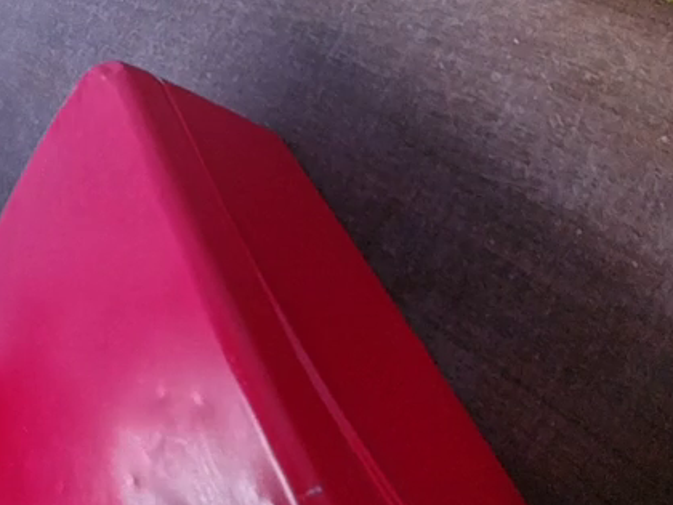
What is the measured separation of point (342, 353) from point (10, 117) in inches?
13.13

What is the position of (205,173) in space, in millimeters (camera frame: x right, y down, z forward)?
(-29, -18, 120)

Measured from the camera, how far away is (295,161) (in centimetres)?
17.3

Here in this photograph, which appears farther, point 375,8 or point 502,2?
point 375,8

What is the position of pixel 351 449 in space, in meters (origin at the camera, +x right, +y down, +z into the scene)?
(0.003, 0.033, 0.087)

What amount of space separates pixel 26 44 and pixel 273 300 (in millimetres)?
357

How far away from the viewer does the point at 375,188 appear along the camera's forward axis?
0.160 metres

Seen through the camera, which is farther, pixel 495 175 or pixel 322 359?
pixel 495 175

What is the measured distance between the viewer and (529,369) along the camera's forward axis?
5.03 inches

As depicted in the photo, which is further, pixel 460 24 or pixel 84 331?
pixel 460 24

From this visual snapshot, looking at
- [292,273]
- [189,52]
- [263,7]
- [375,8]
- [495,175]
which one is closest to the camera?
[292,273]

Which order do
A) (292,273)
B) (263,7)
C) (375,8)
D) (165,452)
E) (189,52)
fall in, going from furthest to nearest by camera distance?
(189,52)
(263,7)
(375,8)
(292,273)
(165,452)

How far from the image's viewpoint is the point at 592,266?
123 mm

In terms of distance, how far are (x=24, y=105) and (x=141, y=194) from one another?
274 mm

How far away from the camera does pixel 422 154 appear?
153 mm

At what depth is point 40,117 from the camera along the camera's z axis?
292 millimetres

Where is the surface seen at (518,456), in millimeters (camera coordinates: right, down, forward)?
(46, 50, 125)

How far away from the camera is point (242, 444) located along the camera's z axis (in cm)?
8.4

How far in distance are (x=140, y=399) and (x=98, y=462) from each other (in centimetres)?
2.2

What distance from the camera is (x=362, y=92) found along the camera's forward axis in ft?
0.550

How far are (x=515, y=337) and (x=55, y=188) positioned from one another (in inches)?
5.13

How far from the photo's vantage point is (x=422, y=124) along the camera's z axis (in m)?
0.155

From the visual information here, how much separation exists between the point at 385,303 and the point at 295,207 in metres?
0.035
